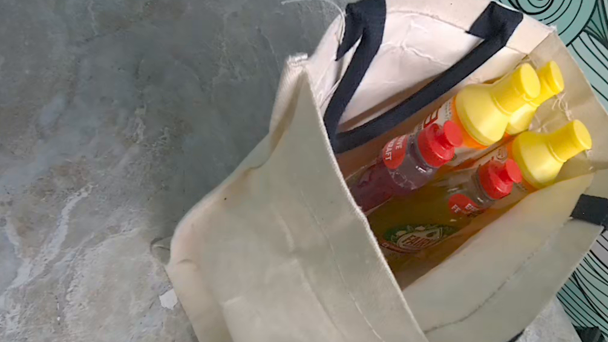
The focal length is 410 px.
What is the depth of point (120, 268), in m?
0.34
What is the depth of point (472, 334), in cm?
21.0
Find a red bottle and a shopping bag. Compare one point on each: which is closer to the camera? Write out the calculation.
Red bottle: pixel (417, 152), depth ≈ 31.9 cm
Shopping bag: pixel (305, 316), depth ≈ 23.2 cm
Compare the depths: 23.2 < 31.9
Closer: shopping bag
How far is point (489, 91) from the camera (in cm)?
35.0
